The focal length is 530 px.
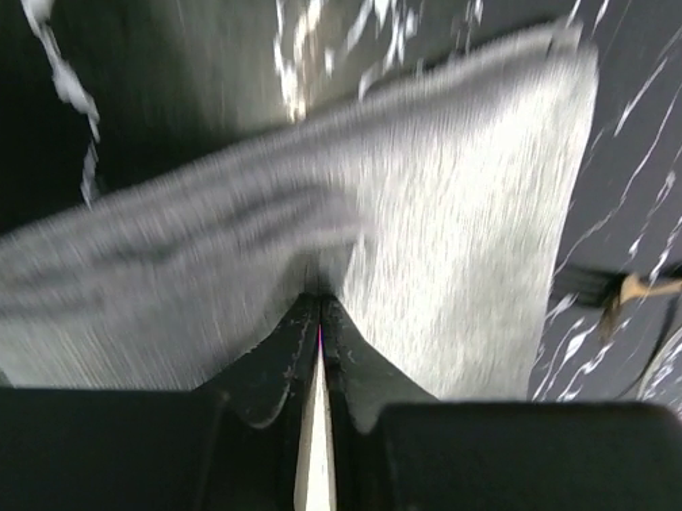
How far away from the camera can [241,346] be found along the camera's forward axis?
144 mm

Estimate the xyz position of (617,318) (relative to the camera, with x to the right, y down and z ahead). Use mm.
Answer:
(152, 34, 295)

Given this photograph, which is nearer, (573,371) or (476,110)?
(476,110)

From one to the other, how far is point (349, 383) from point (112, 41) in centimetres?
7.3

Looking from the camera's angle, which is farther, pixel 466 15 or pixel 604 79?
pixel 604 79

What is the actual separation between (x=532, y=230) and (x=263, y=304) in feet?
0.320

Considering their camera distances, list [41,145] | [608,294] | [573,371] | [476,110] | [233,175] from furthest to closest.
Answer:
[573,371]
[608,294]
[476,110]
[233,175]
[41,145]

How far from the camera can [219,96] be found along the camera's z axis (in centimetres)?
10.8

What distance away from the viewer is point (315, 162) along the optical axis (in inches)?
4.99

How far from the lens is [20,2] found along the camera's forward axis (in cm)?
8.1

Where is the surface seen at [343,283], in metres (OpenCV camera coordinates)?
(0.000, 0.008, 0.150)

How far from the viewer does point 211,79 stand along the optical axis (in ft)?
0.343

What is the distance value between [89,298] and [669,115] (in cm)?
21.5

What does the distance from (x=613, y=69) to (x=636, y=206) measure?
0.084 m

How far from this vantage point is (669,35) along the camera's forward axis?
17.7cm

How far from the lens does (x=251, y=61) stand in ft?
0.350

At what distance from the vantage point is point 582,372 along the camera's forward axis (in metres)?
0.316

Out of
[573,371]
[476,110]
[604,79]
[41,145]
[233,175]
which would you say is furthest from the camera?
[573,371]

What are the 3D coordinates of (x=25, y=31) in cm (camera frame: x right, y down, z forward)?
(-5.2, -3.7, 8.4)

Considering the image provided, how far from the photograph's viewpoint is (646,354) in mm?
365

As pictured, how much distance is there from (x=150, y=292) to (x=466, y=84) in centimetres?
9.5

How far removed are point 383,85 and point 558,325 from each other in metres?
0.180

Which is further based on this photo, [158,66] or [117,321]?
[117,321]
